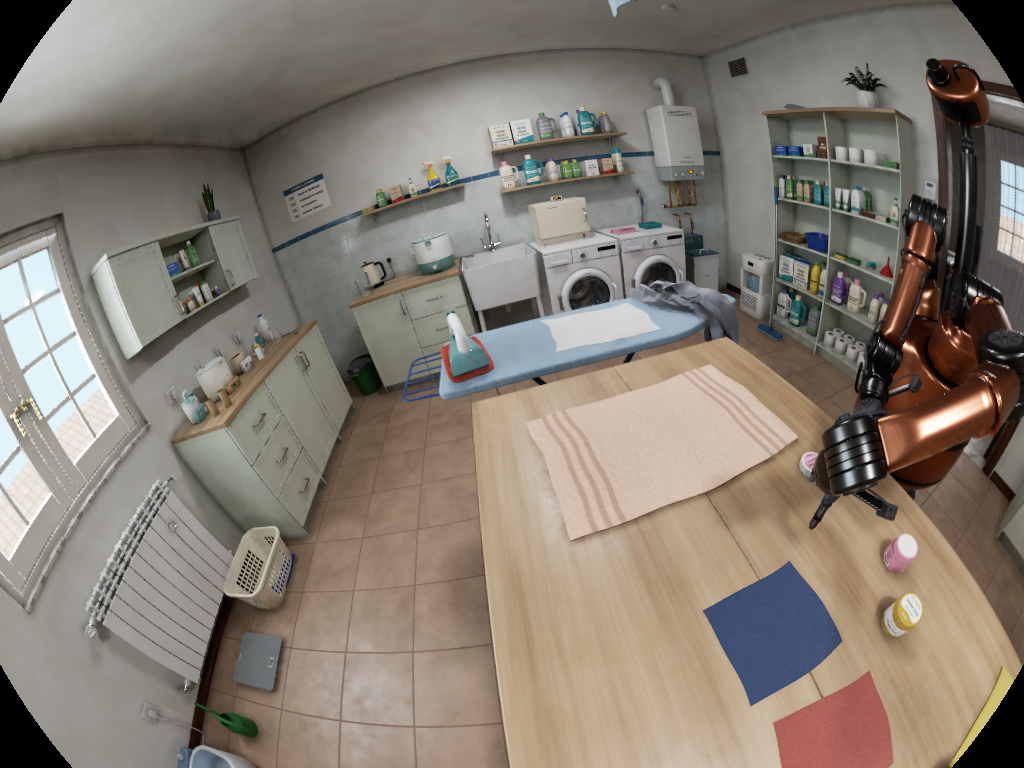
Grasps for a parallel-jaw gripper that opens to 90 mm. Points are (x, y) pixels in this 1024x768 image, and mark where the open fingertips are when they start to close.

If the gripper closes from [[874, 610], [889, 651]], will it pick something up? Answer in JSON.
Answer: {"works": false, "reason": "slips"}

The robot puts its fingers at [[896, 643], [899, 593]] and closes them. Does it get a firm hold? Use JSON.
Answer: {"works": true}

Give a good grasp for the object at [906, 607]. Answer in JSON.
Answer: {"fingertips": [[890, 598], [907, 638]]}

